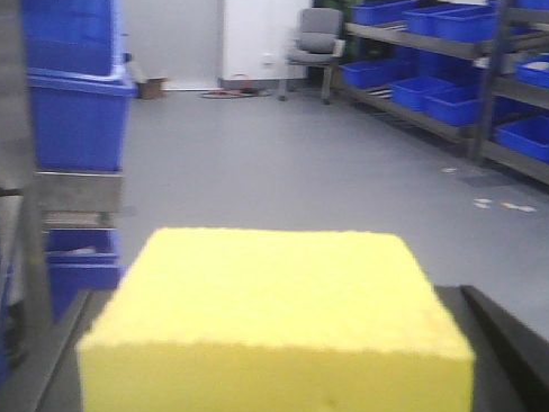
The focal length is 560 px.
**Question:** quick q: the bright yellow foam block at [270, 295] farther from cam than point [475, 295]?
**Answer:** No

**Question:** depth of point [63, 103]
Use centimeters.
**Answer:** 82.0 cm

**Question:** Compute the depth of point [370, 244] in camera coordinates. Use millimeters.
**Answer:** 103 mm

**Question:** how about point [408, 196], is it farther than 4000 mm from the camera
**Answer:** No

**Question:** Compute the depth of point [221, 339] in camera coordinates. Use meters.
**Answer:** 0.072 m

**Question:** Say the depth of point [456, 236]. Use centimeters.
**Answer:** 265.2 cm

